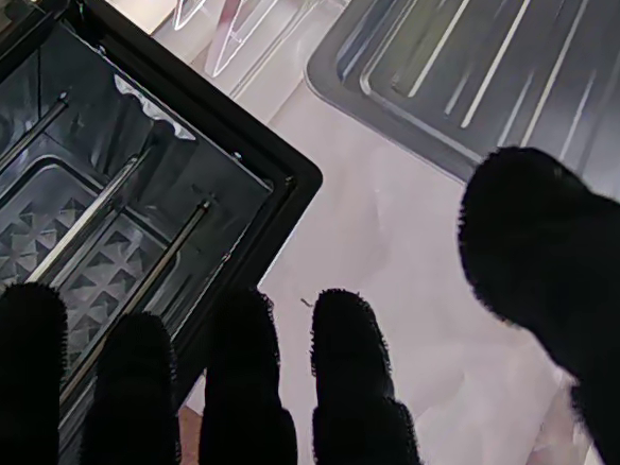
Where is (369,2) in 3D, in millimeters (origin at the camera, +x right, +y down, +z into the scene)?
(24, -93, 228)

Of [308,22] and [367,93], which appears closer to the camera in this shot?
[367,93]

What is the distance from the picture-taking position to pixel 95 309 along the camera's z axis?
0.402 meters

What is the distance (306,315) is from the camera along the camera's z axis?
0.620m

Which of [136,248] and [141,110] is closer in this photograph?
[141,110]

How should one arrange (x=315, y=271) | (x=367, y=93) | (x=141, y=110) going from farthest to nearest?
(x=315, y=271), (x=141, y=110), (x=367, y=93)

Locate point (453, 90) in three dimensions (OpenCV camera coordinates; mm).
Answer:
(56, -56, 229)

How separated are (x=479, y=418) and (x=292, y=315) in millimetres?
234

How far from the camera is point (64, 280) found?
1.318 ft

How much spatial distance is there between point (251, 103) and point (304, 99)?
6.5cm

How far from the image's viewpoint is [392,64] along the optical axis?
224 mm

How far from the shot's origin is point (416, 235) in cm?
67.5

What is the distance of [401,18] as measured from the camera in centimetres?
23.1

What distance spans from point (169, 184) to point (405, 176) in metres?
0.381

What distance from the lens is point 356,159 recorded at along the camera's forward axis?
2.236ft

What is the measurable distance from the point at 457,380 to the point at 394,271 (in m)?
0.134

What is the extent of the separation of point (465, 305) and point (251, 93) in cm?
34.5

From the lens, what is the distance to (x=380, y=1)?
0.230 m

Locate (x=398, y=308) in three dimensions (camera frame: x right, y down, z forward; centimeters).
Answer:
(9.6, 8.2, 65.1)

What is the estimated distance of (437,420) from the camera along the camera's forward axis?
2.109 ft

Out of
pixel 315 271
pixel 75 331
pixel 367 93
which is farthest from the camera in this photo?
pixel 315 271

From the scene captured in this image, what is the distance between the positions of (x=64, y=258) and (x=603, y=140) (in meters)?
0.340

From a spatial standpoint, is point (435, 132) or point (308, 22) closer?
point (435, 132)
